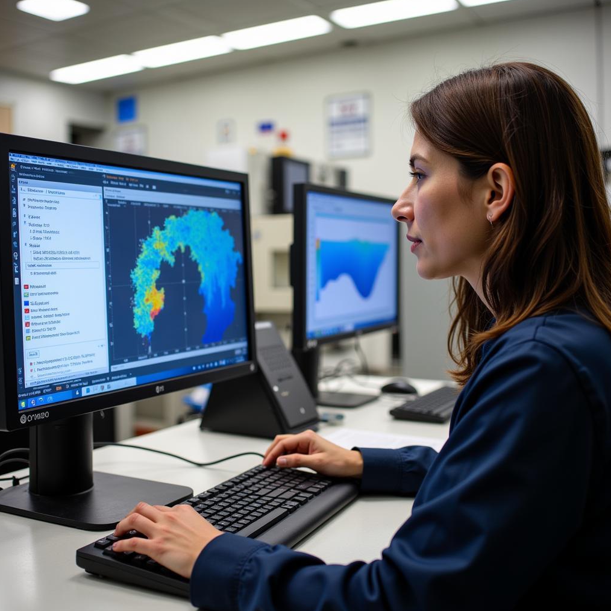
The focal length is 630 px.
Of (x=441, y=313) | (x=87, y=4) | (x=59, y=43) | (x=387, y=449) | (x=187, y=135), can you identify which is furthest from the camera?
(x=187, y=135)

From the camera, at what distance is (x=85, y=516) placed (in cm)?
78

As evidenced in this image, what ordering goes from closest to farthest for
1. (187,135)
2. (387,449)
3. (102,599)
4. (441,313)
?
(102,599)
(387,449)
(441,313)
(187,135)

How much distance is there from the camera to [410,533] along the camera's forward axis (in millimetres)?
545

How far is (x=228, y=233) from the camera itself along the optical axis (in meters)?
1.09

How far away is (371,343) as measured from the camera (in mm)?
4351

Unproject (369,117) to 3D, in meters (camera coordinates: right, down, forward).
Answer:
(0.47, -1.39, 4.68)

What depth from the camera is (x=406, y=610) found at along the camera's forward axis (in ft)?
1.68

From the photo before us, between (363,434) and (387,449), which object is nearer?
(387,449)

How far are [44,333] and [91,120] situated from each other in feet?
19.4

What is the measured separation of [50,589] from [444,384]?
52.0 inches

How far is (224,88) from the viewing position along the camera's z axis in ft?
17.6

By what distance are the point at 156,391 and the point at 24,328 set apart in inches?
9.5

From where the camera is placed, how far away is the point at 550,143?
645 mm

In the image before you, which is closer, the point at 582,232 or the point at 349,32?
the point at 582,232

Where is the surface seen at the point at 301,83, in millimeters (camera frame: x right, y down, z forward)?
(-31, -1742, 4949)

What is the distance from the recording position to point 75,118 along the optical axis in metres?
5.98

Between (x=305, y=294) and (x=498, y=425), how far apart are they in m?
0.88

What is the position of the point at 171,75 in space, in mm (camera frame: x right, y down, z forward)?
(-1173, -2011, 5521)

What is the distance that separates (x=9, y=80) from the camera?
18.0 ft

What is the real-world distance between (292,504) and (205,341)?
34 centimetres

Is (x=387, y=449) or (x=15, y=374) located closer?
(x=15, y=374)

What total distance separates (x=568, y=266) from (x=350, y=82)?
174 inches
